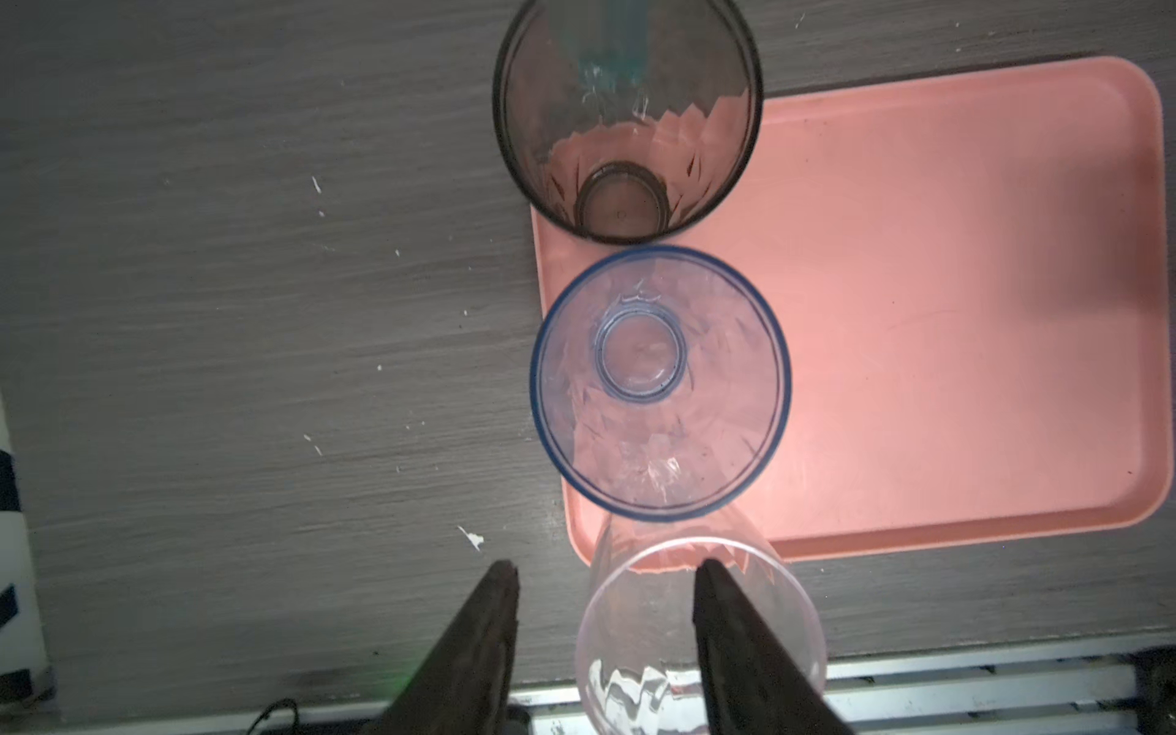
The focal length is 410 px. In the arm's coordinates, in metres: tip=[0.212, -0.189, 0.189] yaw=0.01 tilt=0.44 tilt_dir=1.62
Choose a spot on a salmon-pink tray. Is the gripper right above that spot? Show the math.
Salmon-pink tray: pixel (937, 220)
Spot straight below the gripper: (601, 512)
Error right in the image ≈ 0.216 m
Error up in the image ≈ 0.124 m
Image right, in the arm's axes = (cos(yaw), sin(yaw)) = (cos(0.01), sin(0.01)) = (1.000, 0.010)
Image up, in the arm's axes = (-sin(yaw), cos(yaw)) = (-0.010, 1.000)
Move = error right × image right + error up × image up = 0.216 × (1.000, 0.010) + 0.124 × (-0.010, 1.000) = (0.215, 0.126) m
New position = tip + move = (0.212, -0.189) + (0.215, 0.126) = (0.427, -0.063) m
Distance to move = √(0.215² + 0.126²) = 0.249 m
Lined up (within 0.02 m)? 0.249 ≥ 0.02, so no
